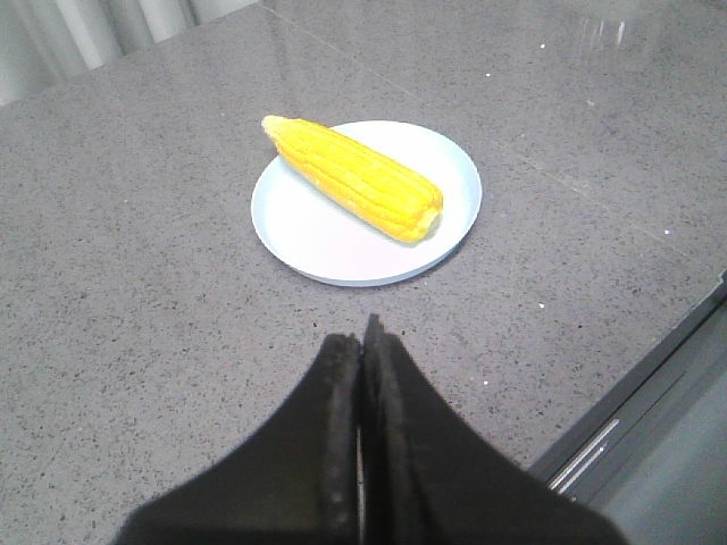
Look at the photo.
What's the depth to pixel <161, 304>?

Approximately 0.412m.

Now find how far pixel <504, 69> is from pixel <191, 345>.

Approximately 0.413m.

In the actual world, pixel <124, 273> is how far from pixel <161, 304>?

Approximately 0.051m.

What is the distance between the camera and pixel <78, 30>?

Approximately 0.641m.

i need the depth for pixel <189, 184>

Approximately 0.503m.

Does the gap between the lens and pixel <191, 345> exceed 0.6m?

No.

